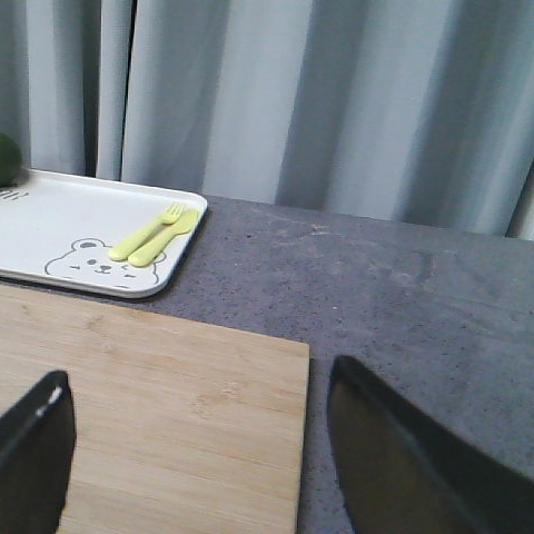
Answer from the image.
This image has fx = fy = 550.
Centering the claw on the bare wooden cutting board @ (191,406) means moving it 0.6 centimetres left and 15.3 centimetres down.
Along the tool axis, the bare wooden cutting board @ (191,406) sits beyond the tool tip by 21.0 centimetres.
